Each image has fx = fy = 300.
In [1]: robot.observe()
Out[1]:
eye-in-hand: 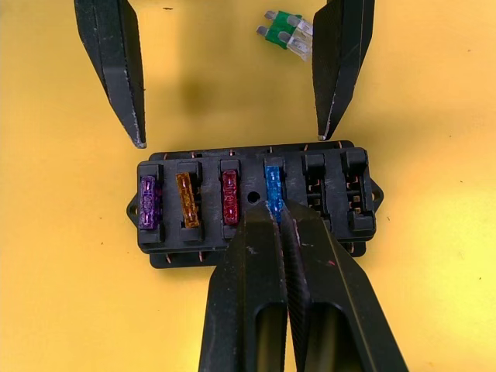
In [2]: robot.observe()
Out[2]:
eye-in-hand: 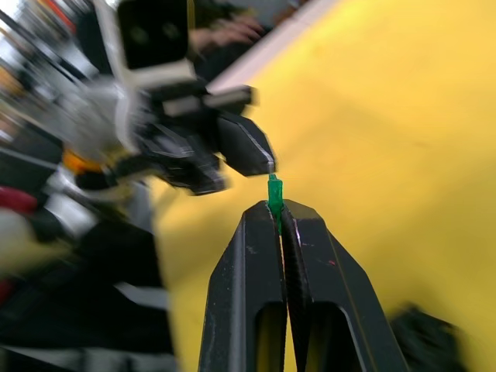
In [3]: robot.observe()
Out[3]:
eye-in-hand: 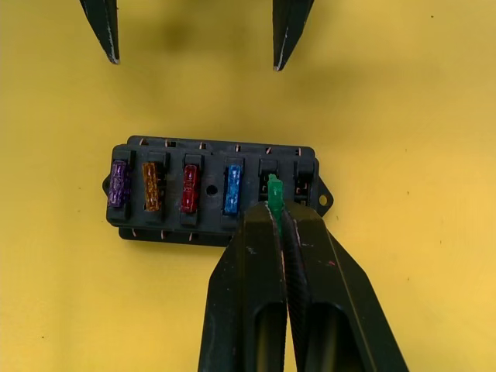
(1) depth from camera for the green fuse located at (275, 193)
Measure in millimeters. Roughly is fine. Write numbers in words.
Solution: Ninety-eight millimetres
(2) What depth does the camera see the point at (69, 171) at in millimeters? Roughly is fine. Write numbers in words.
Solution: One hundred fifty-one millimetres
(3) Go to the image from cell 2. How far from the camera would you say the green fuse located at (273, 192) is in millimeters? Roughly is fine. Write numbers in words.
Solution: Ninety-three millimetres
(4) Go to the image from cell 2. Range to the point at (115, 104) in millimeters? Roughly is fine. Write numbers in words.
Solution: Two hundred forty-seven millimetres
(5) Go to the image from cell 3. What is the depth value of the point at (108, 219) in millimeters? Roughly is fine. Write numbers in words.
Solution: One hundred twenty-three millimetres
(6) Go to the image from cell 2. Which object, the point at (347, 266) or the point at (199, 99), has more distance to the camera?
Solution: The point at (199, 99)
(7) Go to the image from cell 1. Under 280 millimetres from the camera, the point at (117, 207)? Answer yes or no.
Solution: Yes
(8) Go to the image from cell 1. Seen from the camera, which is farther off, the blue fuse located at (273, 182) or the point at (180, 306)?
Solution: The point at (180, 306)
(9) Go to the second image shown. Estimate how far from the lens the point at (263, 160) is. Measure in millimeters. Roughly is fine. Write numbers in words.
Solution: One hundred thirty-three millimetres
